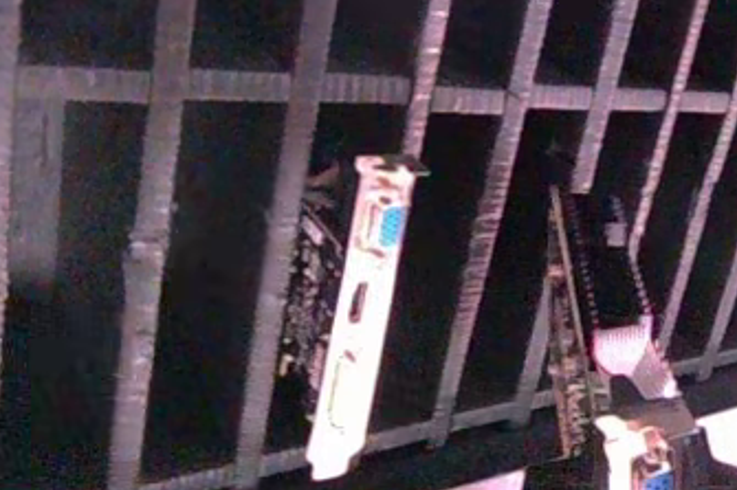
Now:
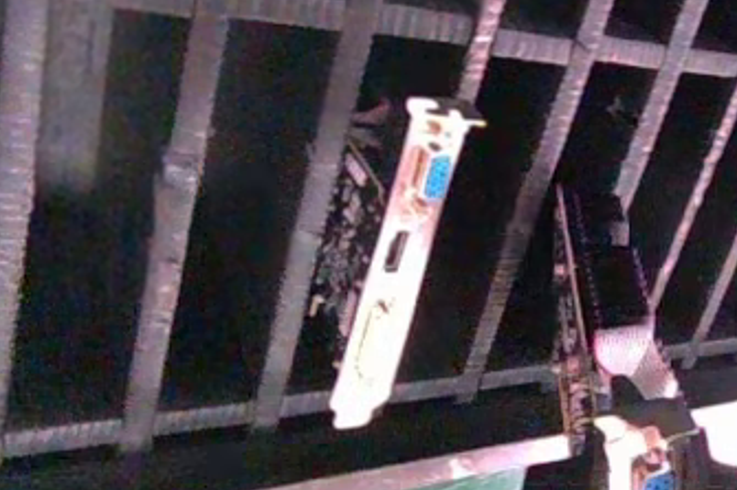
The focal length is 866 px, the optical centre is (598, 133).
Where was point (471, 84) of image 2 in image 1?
[414, 140]
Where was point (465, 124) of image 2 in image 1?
[412, 176]
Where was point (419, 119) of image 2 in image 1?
[368, 176]
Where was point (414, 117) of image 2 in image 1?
[363, 175]
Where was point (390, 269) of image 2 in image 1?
[354, 320]
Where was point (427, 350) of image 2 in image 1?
[397, 396]
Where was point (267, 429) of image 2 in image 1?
out of view
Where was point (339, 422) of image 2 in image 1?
[318, 475]
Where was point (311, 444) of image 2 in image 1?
out of view
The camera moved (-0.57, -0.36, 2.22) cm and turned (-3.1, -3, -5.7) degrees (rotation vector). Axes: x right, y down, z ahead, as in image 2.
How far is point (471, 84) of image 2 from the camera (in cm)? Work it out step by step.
Match in image 1: (414, 140)
Lens distortion: small
Corrected for the turn = (414, 140) rotated by (3.1, 3, 5.7) degrees = (463, 77)
Shift in x = 463 − 471 = -8 px, too small to triangulate
Estimated depth ≈ 26.8 cm
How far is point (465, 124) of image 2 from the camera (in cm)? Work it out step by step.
Match in image 1: (412, 176)
Lens distortion: small
Corrected for the turn = (412, 176) rotated by (3.1, 3, 5.7) degrees = (458, 113)
Shift in y = 113 − 124 = -11 px
Pixels from centre = 113 − 133 = -20 px
Depth = (focal length × move down − pixels from centre × move ahead) ÷ shift = (866 × (-0.36) − (-20) × 2.22) ÷ (-11) = (-311.76 − (-44.4)) ÷ (-11) = -267.36 ÷ (-11) = 24.3 cm
